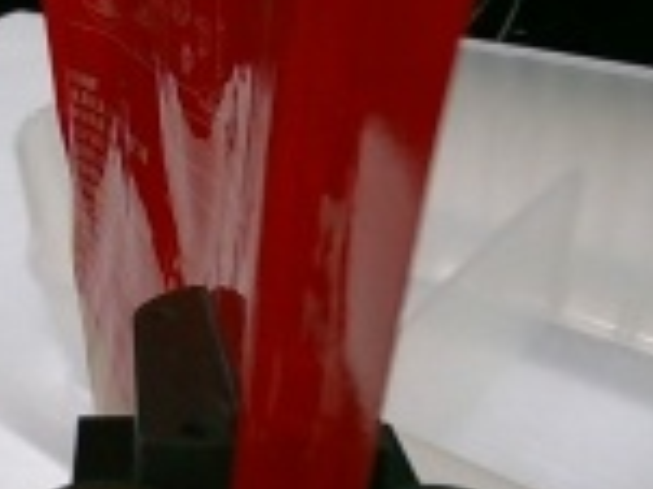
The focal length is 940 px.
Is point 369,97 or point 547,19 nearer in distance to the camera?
point 369,97

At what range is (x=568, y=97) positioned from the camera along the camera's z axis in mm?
330

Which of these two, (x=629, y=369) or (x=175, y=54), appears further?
(x=629, y=369)

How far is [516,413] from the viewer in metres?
0.313

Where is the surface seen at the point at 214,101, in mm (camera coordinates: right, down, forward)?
(-11, -13, 89)

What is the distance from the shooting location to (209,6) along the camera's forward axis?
0.088m

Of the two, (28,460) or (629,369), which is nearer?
(28,460)

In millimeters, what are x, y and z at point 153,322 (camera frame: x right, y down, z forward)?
(-19, 8, 101)

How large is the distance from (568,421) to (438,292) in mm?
79

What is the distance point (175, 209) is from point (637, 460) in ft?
0.746

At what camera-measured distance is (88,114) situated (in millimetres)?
161

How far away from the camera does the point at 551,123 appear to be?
336 mm

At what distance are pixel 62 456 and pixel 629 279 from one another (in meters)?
0.197

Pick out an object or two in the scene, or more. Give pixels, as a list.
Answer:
- pouch [265, 140]

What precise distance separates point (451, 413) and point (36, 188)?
0.497 feet

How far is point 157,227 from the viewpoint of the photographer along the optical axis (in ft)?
0.409

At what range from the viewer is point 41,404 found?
315 millimetres

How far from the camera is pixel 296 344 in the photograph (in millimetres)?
61
